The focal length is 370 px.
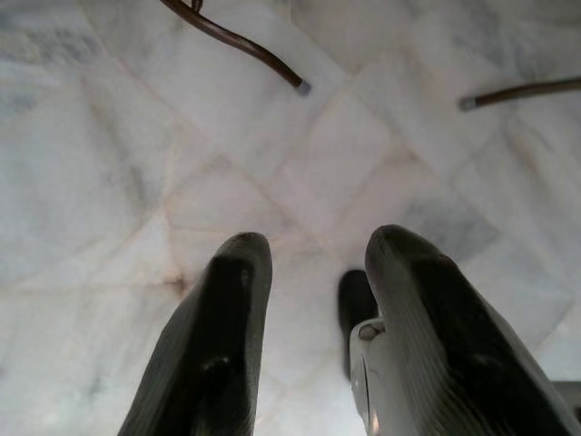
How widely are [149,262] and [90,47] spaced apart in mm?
464

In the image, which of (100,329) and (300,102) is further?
(300,102)

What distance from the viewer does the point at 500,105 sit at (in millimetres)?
802

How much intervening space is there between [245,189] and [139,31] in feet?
1.350

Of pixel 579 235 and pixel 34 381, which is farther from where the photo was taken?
pixel 579 235

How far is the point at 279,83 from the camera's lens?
740 mm

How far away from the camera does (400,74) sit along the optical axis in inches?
30.82

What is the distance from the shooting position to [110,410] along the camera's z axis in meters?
0.625

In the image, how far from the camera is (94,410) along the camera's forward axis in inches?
24.57

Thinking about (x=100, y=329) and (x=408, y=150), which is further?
(x=408, y=150)

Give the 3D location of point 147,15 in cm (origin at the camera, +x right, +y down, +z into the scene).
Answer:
(-30.4, -42.0, 77.4)

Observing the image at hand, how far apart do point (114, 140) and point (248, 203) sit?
28.5cm

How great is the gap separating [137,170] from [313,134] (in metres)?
0.342

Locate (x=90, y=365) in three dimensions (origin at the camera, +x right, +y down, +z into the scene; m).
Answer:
(-0.350, 0.263, 0.635)

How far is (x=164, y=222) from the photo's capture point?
2.225ft

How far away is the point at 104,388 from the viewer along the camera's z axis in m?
0.630

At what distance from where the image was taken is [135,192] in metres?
0.686

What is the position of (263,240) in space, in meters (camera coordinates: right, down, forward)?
(-0.007, 0.007, 0.099)

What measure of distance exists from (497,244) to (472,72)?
0.396 m

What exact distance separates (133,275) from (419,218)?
0.540m

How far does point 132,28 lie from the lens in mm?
765
